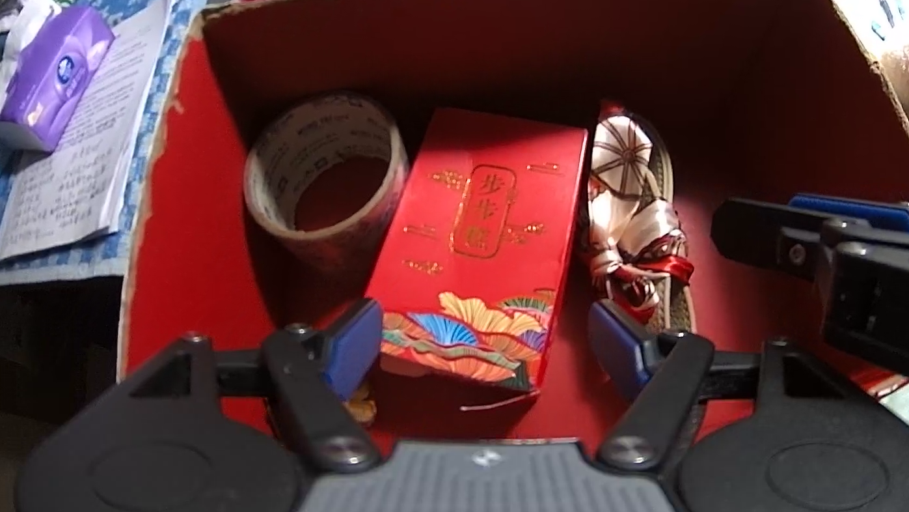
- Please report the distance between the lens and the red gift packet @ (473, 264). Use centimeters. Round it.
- 21 cm
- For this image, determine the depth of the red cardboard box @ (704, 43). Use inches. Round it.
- 9 in
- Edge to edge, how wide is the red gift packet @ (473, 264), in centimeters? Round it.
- 8 cm
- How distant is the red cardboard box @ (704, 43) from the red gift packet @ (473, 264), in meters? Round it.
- 0.16 m
